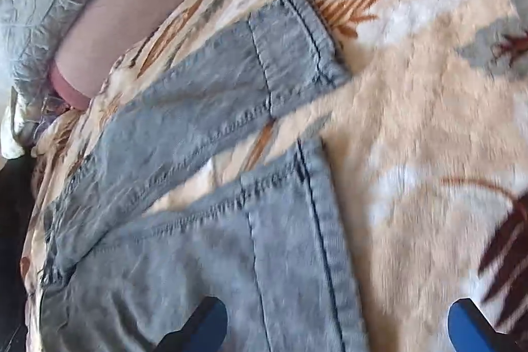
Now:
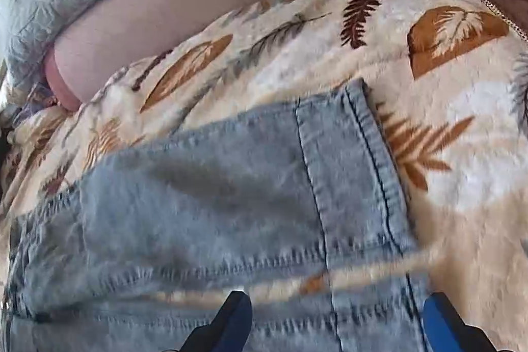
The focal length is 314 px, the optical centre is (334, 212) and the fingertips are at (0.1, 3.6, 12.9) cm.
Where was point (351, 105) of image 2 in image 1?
[289, 0]
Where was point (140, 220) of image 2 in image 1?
[137, 151]
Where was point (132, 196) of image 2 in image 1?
[131, 133]
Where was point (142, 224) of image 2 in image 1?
[139, 153]
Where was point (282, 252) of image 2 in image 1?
[237, 117]
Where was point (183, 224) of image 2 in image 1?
[166, 132]
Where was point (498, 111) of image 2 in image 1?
out of view
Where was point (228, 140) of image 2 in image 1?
[200, 63]
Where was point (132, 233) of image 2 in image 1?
[132, 165]
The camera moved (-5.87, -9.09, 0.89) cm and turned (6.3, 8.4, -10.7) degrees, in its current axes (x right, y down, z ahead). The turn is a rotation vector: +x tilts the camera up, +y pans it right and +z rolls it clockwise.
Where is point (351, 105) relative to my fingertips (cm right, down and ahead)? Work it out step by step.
In image 1: (289, 0)
Lens distortion: too large to triangulate
Estimated depth ~ 26.2 cm
Right of the camera ~ 1.5 cm
Down from the camera ~ -9.4 cm
Offset = (right, down, depth) - fingertips = (1.5, -9.4, 26.2) - (0.1, 3.6, 12.9) = (1.4, -13.0, 13.3) cm
Between the fingers? no
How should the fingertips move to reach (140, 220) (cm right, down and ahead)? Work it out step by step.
In image 1: (137, 151)
Lens distortion: too large to triangulate
Estimated depth ~ 25.4 cm
Right of the camera ~ -18.2 cm
Down from the camera ~ 0.7 cm
Offset = (right, down, depth) - fingertips = (-18.2, 0.7, 25.4) - (0.1, 3.6, 12.9) = (-18.3, -2.9, 12.5) cm
Between the fingers? no
